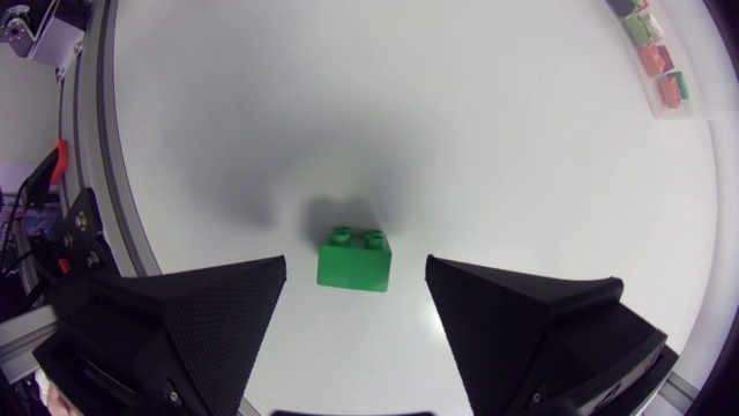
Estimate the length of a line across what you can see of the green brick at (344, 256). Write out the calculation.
True size ≈ 3.0 cm
Edges: (319, 254), (389, 262)
Apparent size = √((389 − 319)² + (262 − 254)²) = 70 px
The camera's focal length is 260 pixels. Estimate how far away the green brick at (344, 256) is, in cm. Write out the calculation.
Depth = focal length × true size ÷ apparent size = 260 × 3.0 ÷ 70 = 11.1 cm
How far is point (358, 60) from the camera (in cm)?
13.8
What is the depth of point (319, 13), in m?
0.137
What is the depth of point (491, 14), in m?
0.133
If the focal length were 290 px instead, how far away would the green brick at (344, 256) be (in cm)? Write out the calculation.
Depth = focal length × true size ÷ apparent size = 290 × 3.0 ÷ 70 = 12.4 cm
